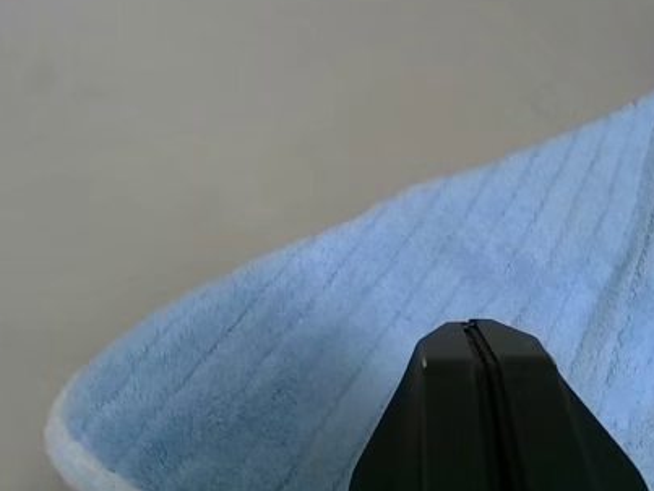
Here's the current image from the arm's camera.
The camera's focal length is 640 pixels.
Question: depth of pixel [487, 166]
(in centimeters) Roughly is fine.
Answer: 22

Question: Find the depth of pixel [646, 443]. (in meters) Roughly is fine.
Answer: 0.15

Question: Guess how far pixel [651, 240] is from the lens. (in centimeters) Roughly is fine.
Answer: 21

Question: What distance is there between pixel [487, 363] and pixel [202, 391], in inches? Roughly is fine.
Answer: 3

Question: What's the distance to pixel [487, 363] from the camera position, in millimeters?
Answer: 73

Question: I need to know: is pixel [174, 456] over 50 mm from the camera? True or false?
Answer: True

